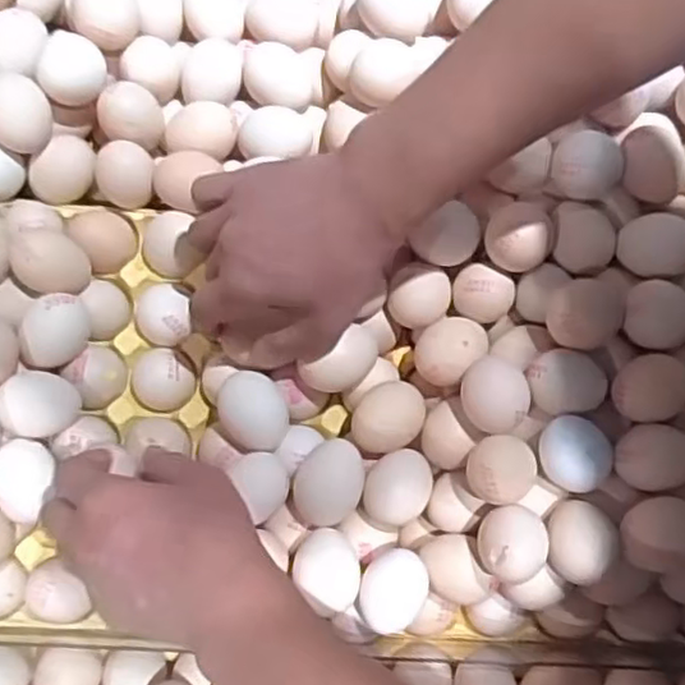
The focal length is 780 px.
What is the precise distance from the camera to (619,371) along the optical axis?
0.502 meters

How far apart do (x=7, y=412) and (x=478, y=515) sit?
315 mm

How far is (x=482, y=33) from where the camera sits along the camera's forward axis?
0.364 m

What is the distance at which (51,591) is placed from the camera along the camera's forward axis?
0.502 metres

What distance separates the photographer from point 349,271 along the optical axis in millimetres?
439

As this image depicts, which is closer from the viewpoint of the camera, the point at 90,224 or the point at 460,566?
the point at 460,566

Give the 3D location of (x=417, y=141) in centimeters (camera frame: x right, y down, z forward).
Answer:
(3.7, -9.6, 38.7)

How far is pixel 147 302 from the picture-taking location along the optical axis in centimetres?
55.4

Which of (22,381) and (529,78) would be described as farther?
(22,381)

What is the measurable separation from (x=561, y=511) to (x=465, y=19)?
342 millimetres

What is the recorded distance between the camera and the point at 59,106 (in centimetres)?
57.0

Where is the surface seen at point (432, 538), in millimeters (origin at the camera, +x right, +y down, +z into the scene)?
(60, 131, 513)

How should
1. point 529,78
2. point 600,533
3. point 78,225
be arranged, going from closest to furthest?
point 529,78 → point 600,533 → point 78,225

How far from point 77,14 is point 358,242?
28.0cm

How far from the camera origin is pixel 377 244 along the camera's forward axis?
0.430 m

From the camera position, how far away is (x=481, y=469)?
18.33 inches

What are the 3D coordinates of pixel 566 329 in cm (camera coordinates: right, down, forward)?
(14.2, -0.8, 49.1)

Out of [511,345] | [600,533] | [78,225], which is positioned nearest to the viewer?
[600,533]

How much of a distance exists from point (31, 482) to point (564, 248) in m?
0.385

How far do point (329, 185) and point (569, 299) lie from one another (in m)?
0.174

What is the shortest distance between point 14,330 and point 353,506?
9.91 inches

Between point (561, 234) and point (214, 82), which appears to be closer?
point (561, 234)

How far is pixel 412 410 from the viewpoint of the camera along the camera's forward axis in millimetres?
512
